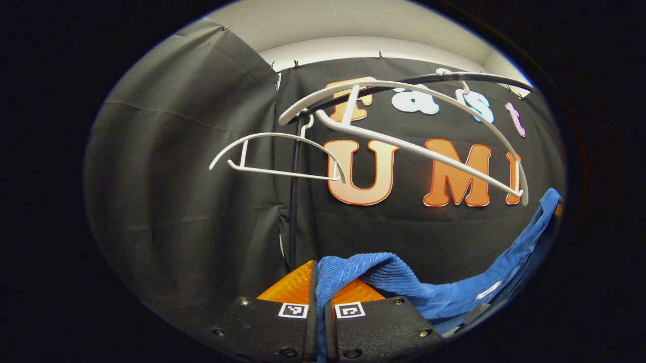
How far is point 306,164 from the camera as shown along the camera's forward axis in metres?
0.762

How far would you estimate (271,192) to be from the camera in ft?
2.600

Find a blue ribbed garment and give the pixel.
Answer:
[434, 295]

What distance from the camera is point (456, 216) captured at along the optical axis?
1.621ft

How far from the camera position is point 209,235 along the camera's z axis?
447 mm

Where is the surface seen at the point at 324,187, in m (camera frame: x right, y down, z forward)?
(0.007, 0.020, 0.725)

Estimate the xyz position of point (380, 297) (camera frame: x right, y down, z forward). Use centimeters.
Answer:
(3.8, 8.5, 7.6)

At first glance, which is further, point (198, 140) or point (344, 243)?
point (344, 243)

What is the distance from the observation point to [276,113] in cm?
80.2

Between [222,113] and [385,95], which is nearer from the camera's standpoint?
[222,113]

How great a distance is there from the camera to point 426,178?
1.793 ft

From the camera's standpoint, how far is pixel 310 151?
0.750m

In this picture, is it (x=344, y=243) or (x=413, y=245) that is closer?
(x=413, y=245)

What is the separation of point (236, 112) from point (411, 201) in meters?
0.839

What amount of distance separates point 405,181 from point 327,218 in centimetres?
38.6

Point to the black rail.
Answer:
(469, 77)

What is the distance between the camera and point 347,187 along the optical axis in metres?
0.656

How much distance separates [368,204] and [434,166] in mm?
330

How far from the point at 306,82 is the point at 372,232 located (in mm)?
939
